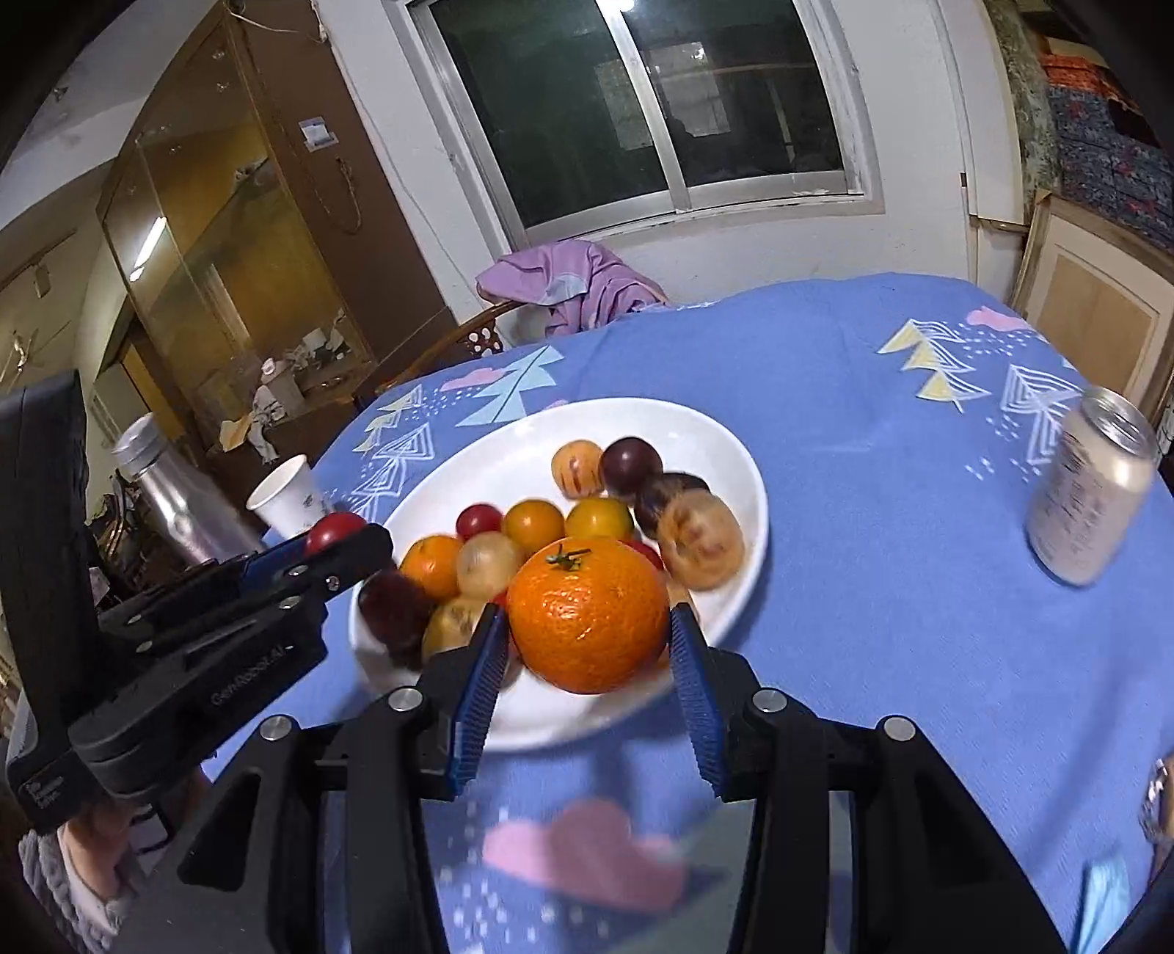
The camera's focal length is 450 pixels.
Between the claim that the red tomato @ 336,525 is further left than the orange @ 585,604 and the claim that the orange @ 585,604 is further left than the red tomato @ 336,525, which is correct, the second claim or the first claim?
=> The first claim.
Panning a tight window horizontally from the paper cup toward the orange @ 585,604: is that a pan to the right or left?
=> Right.
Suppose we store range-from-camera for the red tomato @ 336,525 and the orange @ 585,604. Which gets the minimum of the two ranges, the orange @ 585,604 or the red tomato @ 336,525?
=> The orange.
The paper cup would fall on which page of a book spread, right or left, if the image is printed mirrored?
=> Right.
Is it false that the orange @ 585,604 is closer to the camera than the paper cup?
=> No.
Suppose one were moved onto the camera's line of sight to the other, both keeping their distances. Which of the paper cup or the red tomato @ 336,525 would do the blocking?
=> The red tomato.
